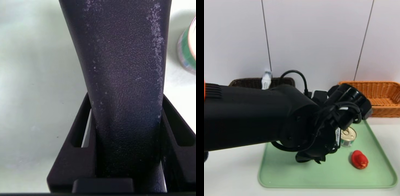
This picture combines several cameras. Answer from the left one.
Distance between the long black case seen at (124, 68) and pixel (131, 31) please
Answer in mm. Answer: 15 mm
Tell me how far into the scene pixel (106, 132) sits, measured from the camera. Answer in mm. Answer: 87 mm
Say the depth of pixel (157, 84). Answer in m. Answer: 0.078 m
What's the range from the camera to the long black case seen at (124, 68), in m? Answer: 0.075 m
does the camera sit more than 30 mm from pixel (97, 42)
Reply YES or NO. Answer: YES
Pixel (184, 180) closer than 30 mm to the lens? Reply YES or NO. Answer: NO
